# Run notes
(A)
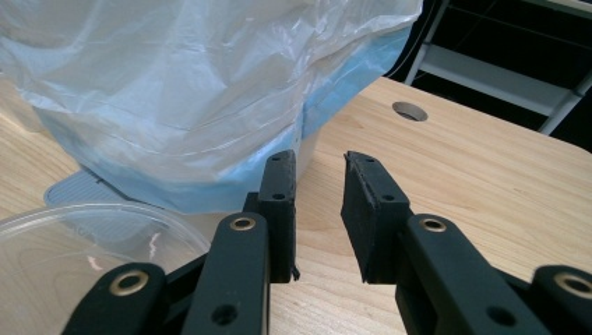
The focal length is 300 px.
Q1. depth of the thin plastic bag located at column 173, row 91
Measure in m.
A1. Around 0.099 m.

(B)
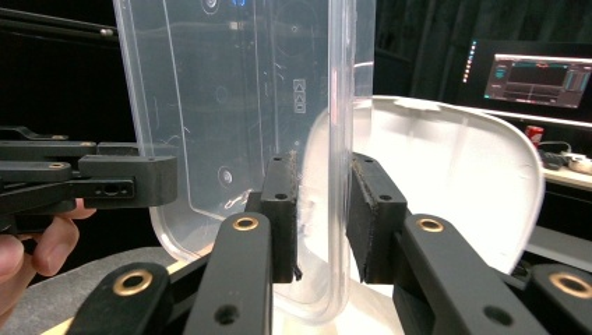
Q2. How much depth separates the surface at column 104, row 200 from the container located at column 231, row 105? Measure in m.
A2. Around 0.026 m.

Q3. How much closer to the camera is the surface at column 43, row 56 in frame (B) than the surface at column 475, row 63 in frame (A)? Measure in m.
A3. 0.784 m.

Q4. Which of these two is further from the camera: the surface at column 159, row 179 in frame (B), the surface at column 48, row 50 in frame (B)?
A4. The surface at column 48, row 50 in frame (B).

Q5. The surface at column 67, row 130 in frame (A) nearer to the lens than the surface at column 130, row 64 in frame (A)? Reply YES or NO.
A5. NO.

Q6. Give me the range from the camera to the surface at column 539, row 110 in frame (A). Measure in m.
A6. Around 1.552 m.

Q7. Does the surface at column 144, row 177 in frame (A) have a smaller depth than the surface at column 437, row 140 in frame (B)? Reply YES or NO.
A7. YES.

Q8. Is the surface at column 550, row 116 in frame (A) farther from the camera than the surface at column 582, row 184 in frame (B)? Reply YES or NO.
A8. YES.

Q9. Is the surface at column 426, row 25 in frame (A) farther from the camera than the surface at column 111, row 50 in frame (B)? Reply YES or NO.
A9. YES.

